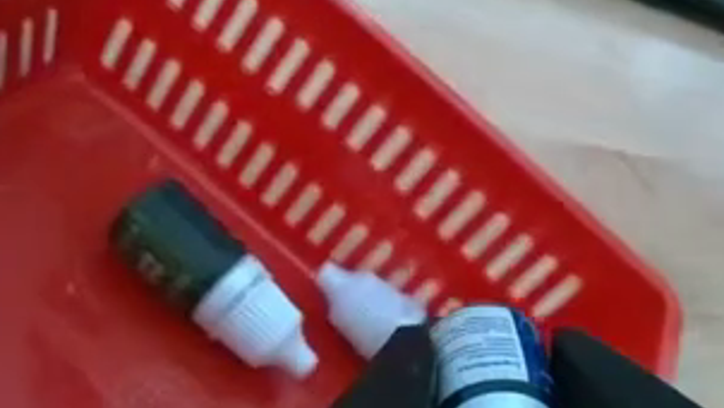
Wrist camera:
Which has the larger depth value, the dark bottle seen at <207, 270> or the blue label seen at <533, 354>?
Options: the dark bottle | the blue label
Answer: the dark bottle
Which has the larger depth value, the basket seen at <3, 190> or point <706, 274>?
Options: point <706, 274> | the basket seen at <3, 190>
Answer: point <706, 274>
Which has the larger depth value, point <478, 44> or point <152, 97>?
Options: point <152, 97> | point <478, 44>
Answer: point <478, 44>
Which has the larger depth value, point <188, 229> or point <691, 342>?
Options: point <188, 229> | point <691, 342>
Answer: point <691, 342>
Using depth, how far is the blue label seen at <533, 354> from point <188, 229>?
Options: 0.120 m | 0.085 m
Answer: 0.085 m
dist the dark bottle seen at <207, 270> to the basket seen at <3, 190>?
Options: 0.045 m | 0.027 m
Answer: 0.045 m
